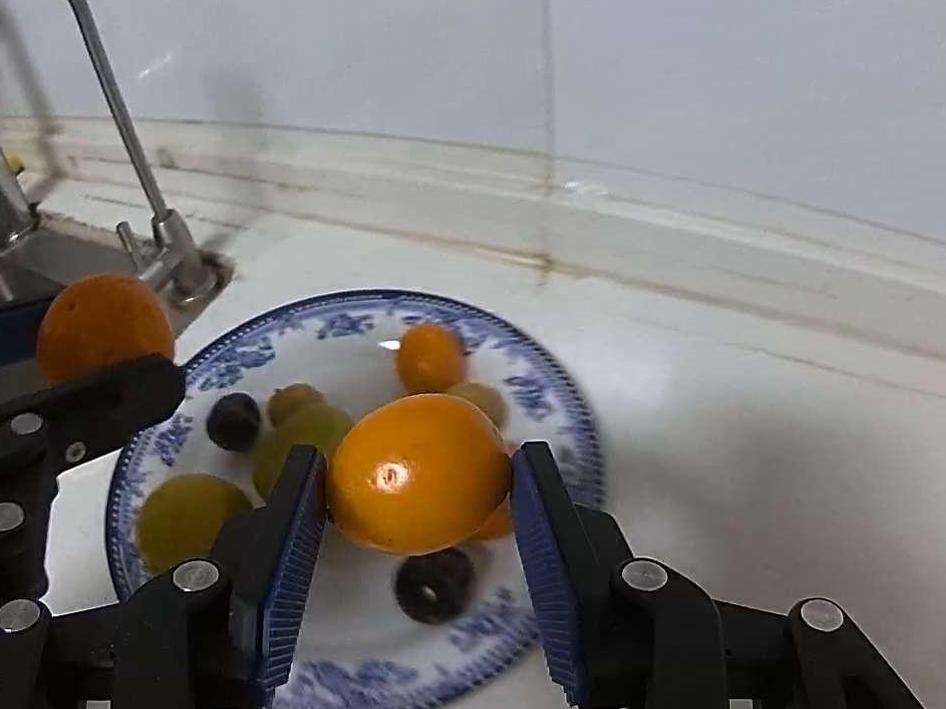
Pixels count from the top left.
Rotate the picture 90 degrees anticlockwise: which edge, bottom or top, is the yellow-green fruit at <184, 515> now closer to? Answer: bottom
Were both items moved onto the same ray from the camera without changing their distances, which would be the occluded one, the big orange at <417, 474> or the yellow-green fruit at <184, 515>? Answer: the yellow-green fruit
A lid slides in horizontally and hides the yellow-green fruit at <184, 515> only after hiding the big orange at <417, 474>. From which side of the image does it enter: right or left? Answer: right
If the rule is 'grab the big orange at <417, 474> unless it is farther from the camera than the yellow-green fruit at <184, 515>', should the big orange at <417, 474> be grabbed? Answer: yes
